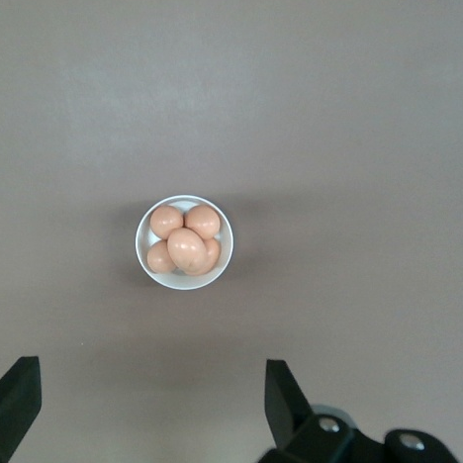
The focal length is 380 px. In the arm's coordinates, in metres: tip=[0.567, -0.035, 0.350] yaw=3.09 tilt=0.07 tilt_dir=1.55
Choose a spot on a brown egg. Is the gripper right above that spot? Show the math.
Brown egg: at (166, 219)
Spot straight below the gripper: (169, 233)
Offset right in the picture: about -0.003 m
Offset up in the picture: about 0.016 m
Picture right, in the arm's axes = (cos(yaw), sin(yaw)) = (cos(3.09), sin(3.09)) = (-0.999, 0.052)
Picture up, in the arm's axes = (-sin(yaw), cos(yaw)) = (-0.052, -0.999)
Move = offset right * picture right + offset up * picture up = -0.003 * (-0.999, 0.052) + 0.016 * (-0.052, -0.999) = (0.002, -0.016) m
Goal = tip + move = (0.567, -0.035) + (0.002, -0.016) = (0.569, -0.051) m
Length of the move = sqrt(0.002^2 + (-0.016)^2) = 0.016 m
Lined up (within 0.02 m)? 0.016 < 0.02, so yes
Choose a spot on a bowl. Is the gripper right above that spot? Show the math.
Bowl: at (175, 280)
Spot straight below the gripper: (169, 233)
Offset right in the picture: about 0.006 m
Offset up in the picture: about -0.065 m
Picture right, in the arm's axes = (cos(yaw), sin(yaw)) = (cos(3.09), sin(3.09)) = (-0.999, 0.052)
Picture up, in the arm's axes = (-sin(yaw), cos(yaw)) = (-0.052, -0.999)
Move = offset right * picture right + offset up * picture up = 0.006 * (-0.999, 0.052) + (-0.065) * (-0.052, -0.999) = (-0.003, 0.065) m
Goal = tip + move = (0.567, -0.035) + (-0.003, 0.065) = (0.564, 0.030) m
Length of the move = sqrt((-0.003)^2 + 0.065^2) = 0.065 m
Lined up (within 0.02 m)? 0.065 >= 0.02, so no
